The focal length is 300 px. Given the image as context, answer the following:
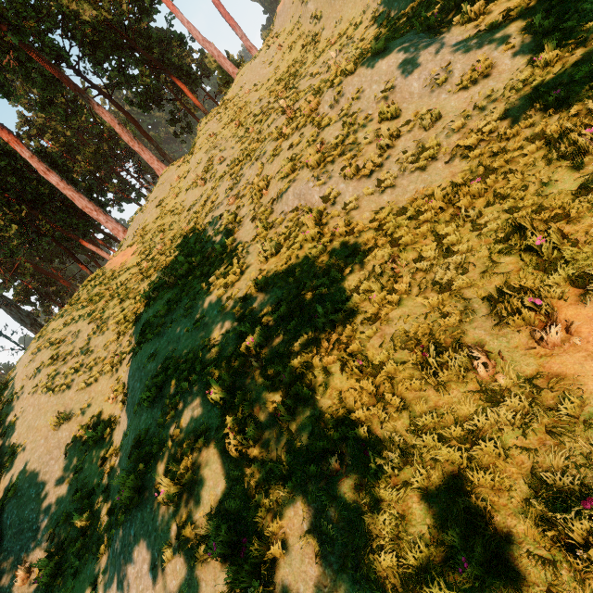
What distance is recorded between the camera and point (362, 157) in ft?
26.9

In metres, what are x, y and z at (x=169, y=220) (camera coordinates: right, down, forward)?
(-7.90, -4.68, 18.38)

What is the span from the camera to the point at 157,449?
646 centimetres

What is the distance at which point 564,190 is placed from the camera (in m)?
4.65

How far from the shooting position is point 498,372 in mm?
3637

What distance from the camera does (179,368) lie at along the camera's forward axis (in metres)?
7.34

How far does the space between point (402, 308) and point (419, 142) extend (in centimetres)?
477

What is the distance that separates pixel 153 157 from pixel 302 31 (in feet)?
44.9

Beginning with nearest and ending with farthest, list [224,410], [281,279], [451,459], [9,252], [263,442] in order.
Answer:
[451,459], [263,442], [224,410], [281,279], [9,252]

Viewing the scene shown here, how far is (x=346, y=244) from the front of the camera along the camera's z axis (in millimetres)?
6895

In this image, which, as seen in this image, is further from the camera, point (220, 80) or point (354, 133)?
point (220, 80)

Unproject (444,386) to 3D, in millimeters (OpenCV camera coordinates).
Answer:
(1914, 1170, 3840)

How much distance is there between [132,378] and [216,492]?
18.6 feet

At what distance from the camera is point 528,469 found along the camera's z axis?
2984 mm

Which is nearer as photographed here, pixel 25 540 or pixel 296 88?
pixel 25 540

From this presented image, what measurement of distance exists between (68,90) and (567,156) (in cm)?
6532

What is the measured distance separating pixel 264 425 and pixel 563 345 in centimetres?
439

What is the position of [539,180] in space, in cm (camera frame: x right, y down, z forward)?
(416, -199, 507)

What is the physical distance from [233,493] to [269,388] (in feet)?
5.65

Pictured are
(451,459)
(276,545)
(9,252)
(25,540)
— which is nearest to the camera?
(451,459)

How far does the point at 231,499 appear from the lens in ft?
15.3

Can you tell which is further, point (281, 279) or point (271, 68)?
point (271, 68)

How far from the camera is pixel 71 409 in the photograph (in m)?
11.0
